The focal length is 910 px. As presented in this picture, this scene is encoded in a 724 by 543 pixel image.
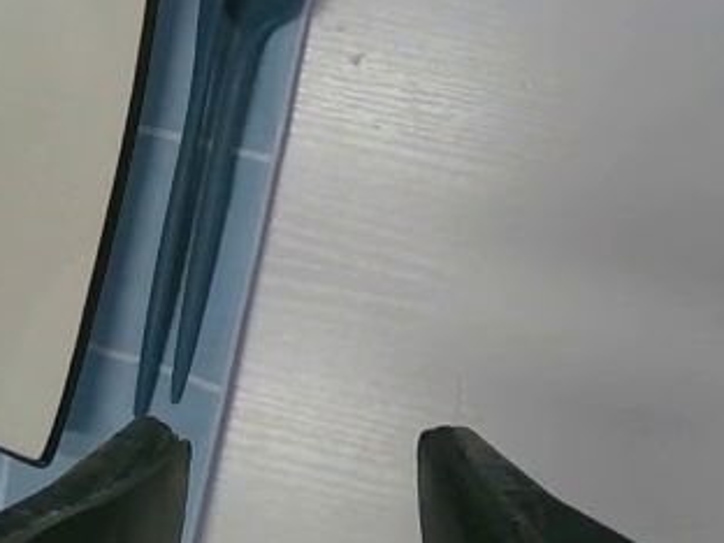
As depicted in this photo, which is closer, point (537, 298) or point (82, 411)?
point (537, 298)

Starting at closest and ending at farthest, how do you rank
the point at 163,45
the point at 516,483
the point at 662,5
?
the point at 516,483
the point at 662,5
the point at 163,45

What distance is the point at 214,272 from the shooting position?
1.049 feet

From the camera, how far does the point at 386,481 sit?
0.320 meters

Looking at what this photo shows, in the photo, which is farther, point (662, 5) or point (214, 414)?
point (214, 414)

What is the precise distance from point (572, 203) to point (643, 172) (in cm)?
2.4

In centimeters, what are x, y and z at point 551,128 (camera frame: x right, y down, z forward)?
(6.1, -4.6, 30.1)

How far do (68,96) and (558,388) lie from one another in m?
0.195

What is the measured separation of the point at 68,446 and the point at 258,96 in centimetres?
14.9

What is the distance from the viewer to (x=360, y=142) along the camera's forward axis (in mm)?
310

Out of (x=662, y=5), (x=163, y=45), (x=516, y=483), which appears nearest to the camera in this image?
(x=516, y=483)

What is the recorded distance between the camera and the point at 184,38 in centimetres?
31.5

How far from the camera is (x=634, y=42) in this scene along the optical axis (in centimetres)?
29.5

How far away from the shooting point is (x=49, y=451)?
0.317 metres

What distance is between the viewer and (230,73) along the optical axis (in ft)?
1.014

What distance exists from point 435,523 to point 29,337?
0.753 feet

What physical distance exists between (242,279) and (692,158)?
0.502ft

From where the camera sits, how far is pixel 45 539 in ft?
0.291

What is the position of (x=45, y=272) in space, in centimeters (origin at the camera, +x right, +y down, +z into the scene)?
(-11.3, 0.0, 32.1)

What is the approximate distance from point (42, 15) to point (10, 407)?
0.139 metres

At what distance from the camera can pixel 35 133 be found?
31.7 centimetres

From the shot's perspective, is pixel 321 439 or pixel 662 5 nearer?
pixel 662 5

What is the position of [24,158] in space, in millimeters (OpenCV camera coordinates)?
(-120, -40, 319)
